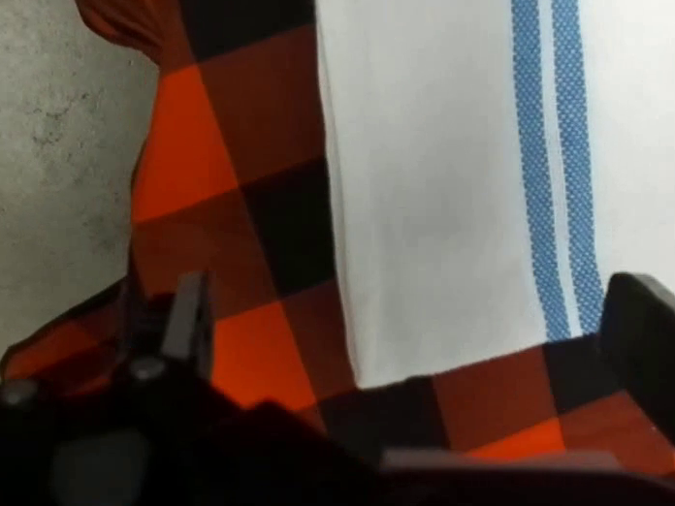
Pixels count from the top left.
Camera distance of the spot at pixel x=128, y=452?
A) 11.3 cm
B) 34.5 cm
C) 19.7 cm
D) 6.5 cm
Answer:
A
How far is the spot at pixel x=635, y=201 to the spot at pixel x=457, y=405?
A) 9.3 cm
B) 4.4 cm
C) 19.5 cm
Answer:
A
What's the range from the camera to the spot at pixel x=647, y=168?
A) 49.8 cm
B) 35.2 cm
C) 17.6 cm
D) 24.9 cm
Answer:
D
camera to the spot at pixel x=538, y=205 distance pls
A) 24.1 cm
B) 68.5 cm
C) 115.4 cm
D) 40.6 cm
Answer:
A
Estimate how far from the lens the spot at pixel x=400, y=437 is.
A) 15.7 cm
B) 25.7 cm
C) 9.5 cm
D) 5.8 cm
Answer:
B
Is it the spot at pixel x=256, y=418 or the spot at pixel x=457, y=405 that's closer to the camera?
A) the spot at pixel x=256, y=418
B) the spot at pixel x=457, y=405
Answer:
A
